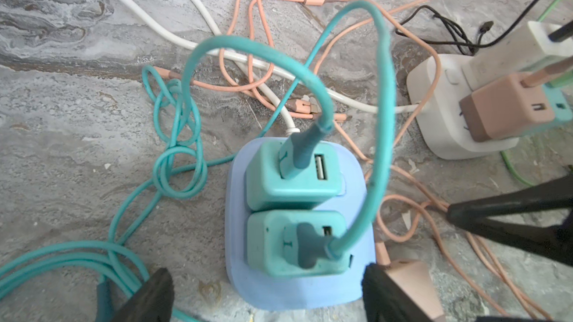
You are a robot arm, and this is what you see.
the plug near (x=299, y=192) fingertip range - 36 millimetres
